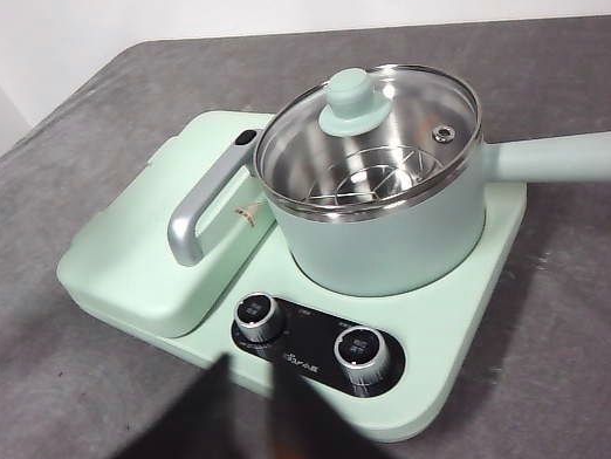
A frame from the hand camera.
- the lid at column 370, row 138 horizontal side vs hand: right
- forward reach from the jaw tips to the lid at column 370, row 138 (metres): 0.25
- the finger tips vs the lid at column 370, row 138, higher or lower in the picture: lower
